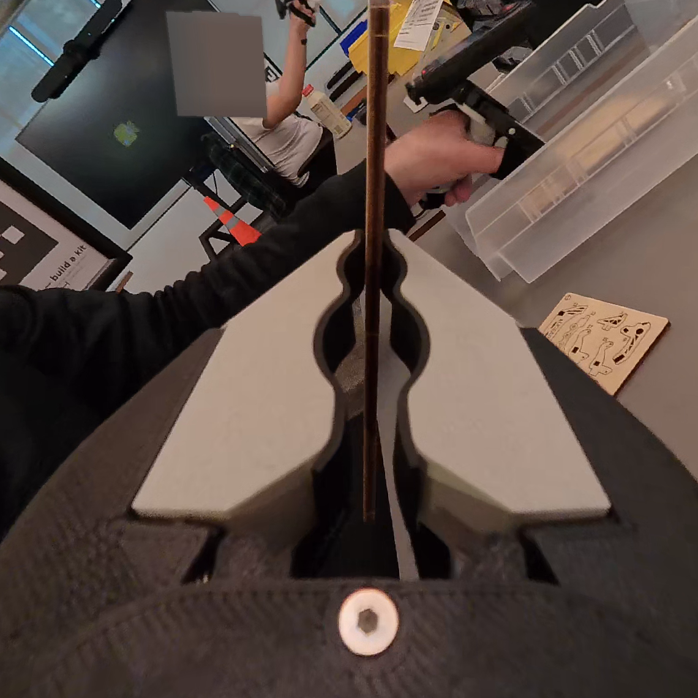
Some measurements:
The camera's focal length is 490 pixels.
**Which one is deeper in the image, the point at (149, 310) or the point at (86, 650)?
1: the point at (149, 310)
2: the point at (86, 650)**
1

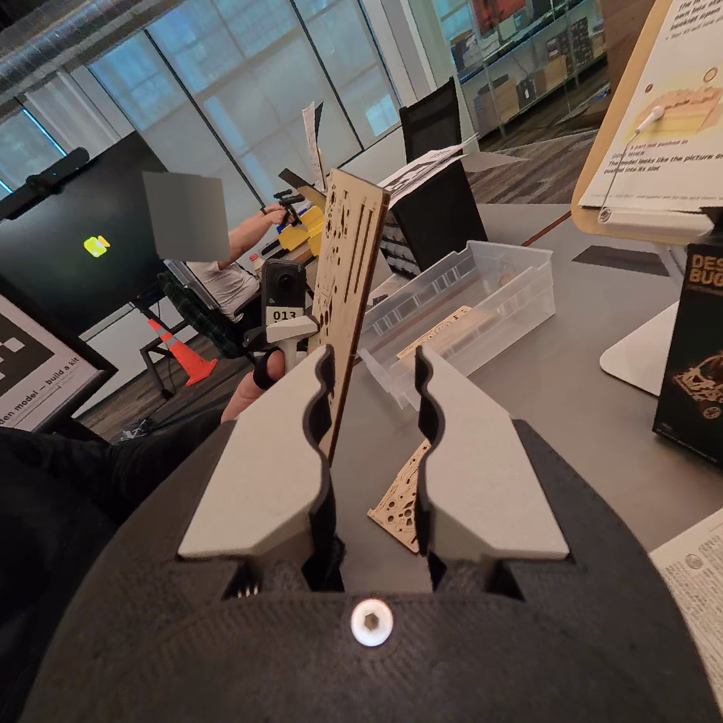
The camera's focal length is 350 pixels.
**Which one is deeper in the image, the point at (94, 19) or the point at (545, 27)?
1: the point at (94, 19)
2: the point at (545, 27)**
2

